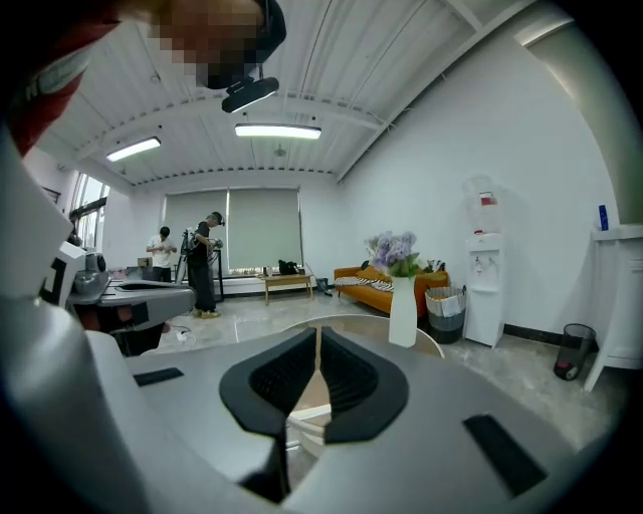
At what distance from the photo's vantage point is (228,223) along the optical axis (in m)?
2.507

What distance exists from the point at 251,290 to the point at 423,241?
2.710m

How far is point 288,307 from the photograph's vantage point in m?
2.011

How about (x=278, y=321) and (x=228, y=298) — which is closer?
(x=278, y=321)

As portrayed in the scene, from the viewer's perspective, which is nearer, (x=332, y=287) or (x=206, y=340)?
(x=206, y=340)

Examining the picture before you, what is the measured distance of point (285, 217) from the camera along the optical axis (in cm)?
278.5

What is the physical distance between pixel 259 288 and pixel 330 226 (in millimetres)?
1765

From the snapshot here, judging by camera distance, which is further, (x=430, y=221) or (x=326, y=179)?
(x=326, y=179)

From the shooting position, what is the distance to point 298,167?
2610 millimetres

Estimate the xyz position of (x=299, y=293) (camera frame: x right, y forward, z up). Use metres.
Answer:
(-0.407, 2.657, -0.669)

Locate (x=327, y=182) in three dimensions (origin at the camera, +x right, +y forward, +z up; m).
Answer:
(0.088, 2.913, 1.510)

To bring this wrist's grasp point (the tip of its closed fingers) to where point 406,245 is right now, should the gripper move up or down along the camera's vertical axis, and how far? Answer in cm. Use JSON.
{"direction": "up", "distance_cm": 8.0}

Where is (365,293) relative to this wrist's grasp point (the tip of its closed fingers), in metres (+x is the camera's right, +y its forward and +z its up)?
(0.472, 1.499, -0.356)

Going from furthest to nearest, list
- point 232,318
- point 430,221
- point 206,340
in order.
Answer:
1. point 232,318
2. point 430,221
3. point 206,340

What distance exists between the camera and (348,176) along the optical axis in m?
2.694

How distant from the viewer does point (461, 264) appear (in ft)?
3.636

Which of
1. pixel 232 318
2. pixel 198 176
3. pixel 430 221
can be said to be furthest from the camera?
pixel 198 176

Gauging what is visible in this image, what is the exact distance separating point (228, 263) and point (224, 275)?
0.240 meters

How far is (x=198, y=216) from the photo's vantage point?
2.350 m

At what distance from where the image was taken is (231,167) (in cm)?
232.7

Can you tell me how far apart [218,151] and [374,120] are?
2361 millimetres

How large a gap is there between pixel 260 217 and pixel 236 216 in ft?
1.492

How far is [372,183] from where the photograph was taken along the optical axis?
6.983 ft

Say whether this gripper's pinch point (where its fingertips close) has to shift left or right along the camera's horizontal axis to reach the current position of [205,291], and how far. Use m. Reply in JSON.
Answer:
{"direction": "left", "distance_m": 1.442}

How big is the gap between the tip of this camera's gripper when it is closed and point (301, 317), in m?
1.713

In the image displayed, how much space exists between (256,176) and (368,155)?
6.648 ft

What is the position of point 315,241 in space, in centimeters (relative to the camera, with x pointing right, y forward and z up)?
(-12.8, 287.8, 28.3)
